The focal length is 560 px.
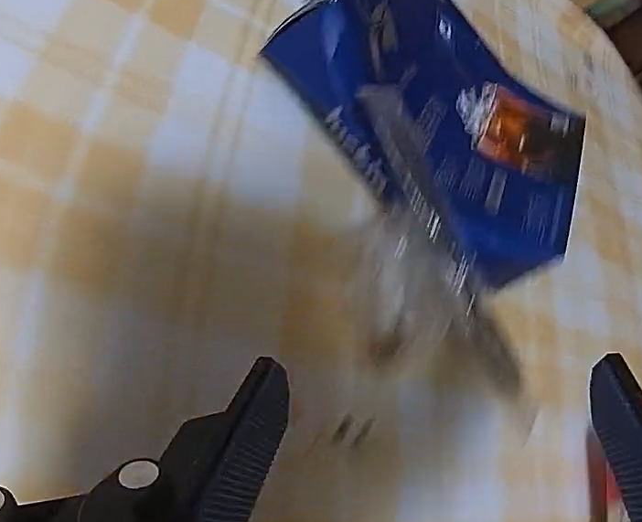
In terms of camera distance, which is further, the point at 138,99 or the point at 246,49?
the point at 246,49

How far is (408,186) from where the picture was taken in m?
0.191

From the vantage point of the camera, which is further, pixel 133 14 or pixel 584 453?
pixel 584 453

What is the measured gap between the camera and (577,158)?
256 millimetres

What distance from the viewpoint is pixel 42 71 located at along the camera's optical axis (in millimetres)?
160

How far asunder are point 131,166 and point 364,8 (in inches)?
4.02

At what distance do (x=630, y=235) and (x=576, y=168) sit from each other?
147 mm

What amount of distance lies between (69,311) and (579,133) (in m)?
0.254

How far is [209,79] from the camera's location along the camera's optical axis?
19.8cm

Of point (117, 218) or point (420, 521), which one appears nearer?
point (117, 218)

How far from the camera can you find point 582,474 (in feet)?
0.794

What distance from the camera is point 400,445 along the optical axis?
192mm

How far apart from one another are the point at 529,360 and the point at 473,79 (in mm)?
146

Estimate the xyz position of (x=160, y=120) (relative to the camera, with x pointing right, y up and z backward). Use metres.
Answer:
(-0.055, 0.046, -0.181)

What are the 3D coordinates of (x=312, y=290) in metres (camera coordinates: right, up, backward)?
(-0.003, -0.010, -0.195)

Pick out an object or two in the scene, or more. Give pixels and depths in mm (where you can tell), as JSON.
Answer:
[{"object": "blurred wrapper", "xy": [412, 303], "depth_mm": 190}, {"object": "pack", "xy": [600, 486]}]

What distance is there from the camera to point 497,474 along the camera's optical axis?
0.212m

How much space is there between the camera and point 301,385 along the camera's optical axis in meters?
0.179
